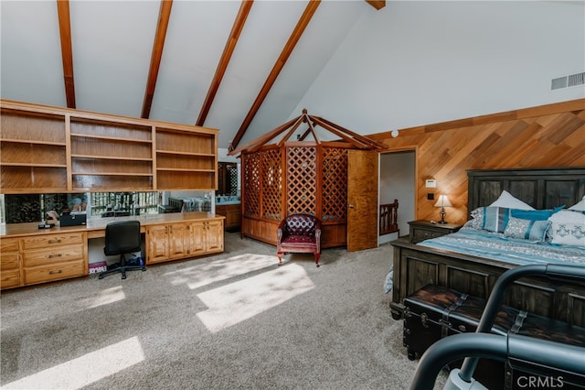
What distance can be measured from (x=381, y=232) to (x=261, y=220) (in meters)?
2.93

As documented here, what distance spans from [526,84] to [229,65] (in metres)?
5.30

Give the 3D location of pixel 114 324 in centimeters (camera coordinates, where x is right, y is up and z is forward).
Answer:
(-176, -128, 254)

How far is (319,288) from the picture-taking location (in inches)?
133

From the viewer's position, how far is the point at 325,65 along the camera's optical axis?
675 cm

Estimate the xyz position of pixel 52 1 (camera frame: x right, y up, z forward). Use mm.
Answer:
(-3501, 2821, 3742)

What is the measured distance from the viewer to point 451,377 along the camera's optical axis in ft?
2.35

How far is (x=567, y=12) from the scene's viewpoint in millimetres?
3391

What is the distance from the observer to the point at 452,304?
6.45 ft

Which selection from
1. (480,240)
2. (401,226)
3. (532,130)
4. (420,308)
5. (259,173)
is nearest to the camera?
(420,308)

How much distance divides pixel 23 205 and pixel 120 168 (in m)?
1.99

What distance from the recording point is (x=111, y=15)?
13.5 feet

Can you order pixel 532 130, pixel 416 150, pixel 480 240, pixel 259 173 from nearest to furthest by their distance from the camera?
pixel 480 240 → pixel 532 130 → pixel 416 150 → pixel 259 173

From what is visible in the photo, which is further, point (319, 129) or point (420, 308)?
point (319, 129)

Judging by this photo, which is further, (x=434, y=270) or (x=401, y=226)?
(x=401, y=226)

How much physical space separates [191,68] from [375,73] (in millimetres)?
3974

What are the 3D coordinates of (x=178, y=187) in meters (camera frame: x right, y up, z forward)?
(-2.20, 0.15, 4.97)

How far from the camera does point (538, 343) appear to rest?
0.50 meters

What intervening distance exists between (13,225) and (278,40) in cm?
564

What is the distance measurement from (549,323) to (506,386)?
94 cm

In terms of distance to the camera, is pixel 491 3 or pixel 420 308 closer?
pixel 420 308

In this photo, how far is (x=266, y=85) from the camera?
20.8 feet

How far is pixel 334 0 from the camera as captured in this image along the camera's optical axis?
17.0ft
